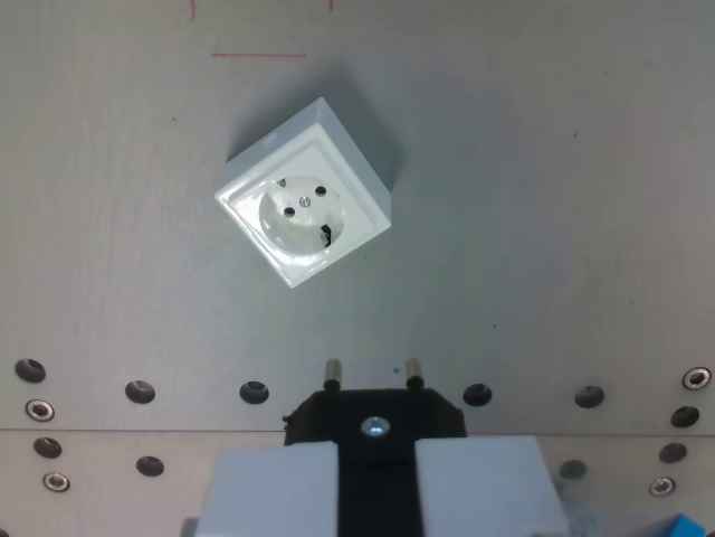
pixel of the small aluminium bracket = not in this picture
the spot at pixel (32, 321) depth = 39.9 cm
white square socket position in the image = (304, 208)
